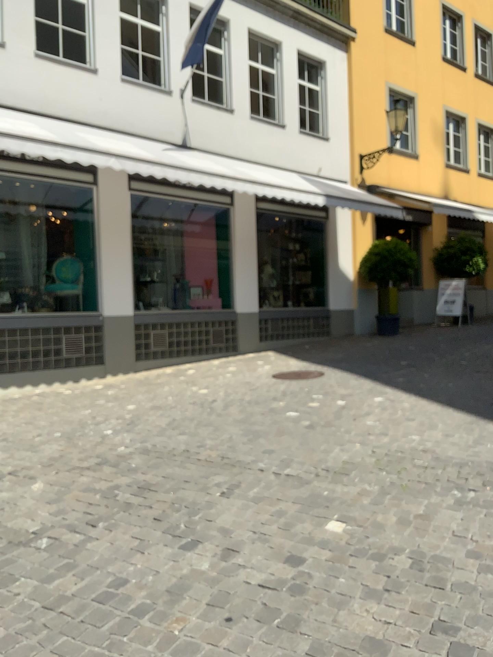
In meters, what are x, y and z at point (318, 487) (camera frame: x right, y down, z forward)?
(0.45, 1.03, 3.53)

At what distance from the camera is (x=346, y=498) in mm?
3361

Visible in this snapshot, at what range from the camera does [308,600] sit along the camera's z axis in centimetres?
231

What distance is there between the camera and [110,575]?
99.8 inches

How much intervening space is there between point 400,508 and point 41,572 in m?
1.96

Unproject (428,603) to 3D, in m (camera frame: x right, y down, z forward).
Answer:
(0.75, 1.14, 2.28)

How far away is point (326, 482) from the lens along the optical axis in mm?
3623

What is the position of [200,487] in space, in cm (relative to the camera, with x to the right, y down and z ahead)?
(-31, 104, 357)

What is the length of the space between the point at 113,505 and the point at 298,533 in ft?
3.77

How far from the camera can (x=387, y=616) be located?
2.20 m

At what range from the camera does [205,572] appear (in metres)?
2.54

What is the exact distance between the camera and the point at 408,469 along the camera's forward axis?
384 centimetres

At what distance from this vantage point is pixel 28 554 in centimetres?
274

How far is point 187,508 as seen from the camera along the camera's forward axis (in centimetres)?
325
